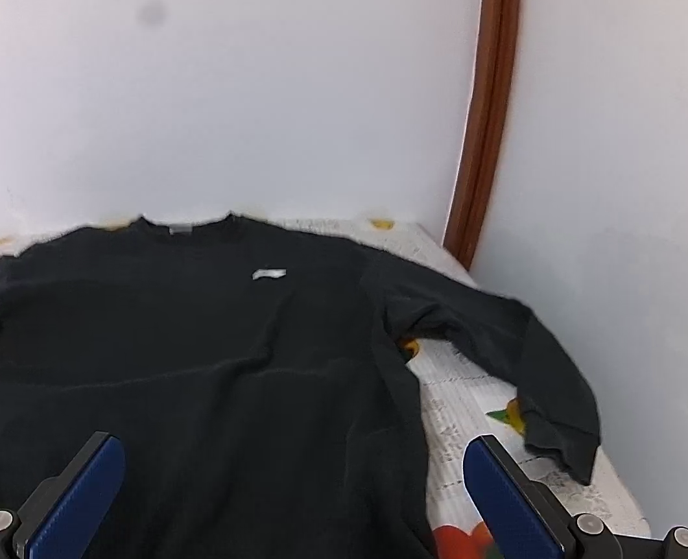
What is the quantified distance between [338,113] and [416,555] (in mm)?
632

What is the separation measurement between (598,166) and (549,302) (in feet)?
0.797

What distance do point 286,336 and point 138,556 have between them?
0.283 m

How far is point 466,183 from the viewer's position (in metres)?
0.751

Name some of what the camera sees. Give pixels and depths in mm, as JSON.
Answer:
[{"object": "fruit-print table", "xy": [474, 399], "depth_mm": 414}, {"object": "black sweatshirt", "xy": [183, 399], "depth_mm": 330}]

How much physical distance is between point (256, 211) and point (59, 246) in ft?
1.143

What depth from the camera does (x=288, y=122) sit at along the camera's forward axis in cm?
62.9

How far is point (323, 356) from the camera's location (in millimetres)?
420

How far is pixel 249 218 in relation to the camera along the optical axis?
666 millimetres

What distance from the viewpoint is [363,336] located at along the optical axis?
458 mm

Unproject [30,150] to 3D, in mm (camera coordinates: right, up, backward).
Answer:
(-529, 242, -509)

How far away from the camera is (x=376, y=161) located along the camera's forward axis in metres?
0.707

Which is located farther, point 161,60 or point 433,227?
point 433,227

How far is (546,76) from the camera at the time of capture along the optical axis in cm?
56.3

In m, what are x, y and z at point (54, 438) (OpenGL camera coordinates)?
(-0.251, -0.136, -0.261)

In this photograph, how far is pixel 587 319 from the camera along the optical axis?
0.534m

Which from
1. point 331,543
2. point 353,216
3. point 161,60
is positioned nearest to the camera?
point 331,543

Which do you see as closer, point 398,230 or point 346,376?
point 346,376
